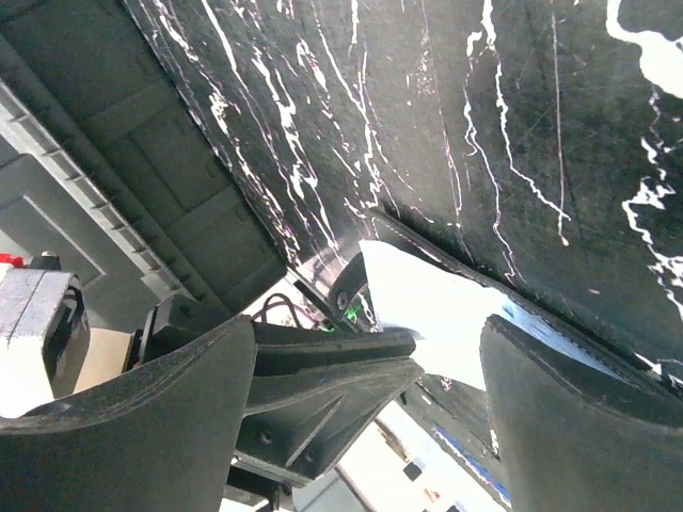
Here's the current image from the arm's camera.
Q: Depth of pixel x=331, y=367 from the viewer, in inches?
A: About 8.5 in.
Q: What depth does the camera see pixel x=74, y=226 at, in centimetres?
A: About 42.1 cm.
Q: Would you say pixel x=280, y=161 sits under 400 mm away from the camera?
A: Yep.
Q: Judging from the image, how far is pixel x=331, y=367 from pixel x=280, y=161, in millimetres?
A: About 151 mm.
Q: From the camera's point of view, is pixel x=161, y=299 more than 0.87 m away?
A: Nope.
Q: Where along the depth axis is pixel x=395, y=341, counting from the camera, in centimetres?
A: About 22.7 cm.
